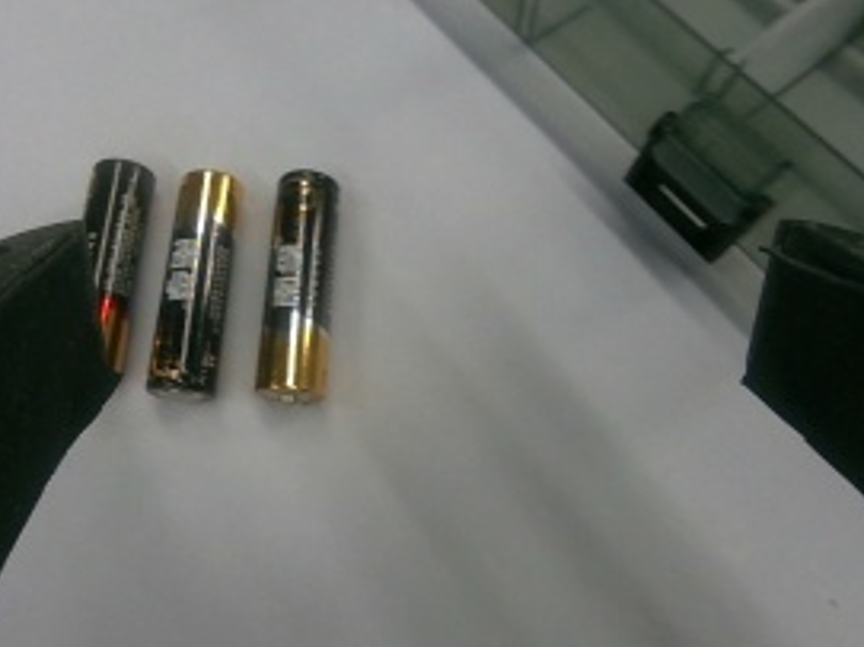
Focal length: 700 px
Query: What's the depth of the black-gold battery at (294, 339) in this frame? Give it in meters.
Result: 0.138 meters
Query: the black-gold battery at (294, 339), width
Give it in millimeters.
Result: 12 millimeters
